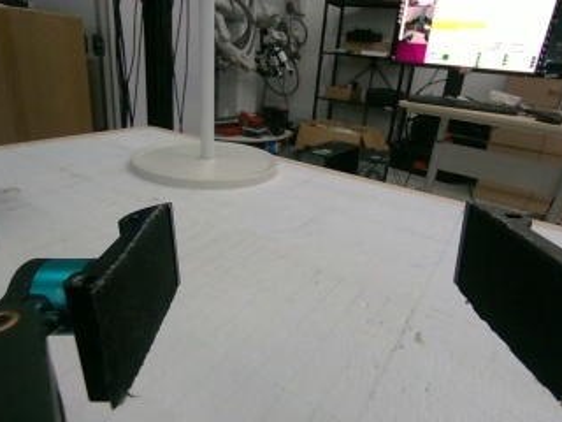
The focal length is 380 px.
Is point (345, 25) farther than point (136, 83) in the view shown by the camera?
Yes

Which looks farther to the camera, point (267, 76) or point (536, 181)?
point (267, 76)

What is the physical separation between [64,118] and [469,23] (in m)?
1.900

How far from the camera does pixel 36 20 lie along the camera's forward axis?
1619 millimetres

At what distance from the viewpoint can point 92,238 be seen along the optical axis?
1.099 ft

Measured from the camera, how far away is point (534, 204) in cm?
238.4

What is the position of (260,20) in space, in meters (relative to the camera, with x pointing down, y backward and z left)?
(-1.583, -3.154, 0.168)

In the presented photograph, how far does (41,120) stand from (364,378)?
1.974m

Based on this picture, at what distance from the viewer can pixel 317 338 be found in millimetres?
241

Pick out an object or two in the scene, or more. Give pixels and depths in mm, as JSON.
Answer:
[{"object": "lit monitor", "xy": [482, 30], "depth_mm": 1606}, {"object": "white pole stand", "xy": [204, 162], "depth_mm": 539}]

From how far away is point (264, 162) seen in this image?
560mm

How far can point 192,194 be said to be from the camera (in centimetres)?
45.3

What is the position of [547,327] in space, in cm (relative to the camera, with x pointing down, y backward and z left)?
(2.3, -7.4, -5.2)

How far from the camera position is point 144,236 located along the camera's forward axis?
0.263 ft

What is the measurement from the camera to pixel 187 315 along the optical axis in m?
0.251

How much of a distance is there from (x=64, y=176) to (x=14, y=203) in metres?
0.090

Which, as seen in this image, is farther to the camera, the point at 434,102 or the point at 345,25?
the point at 345,25
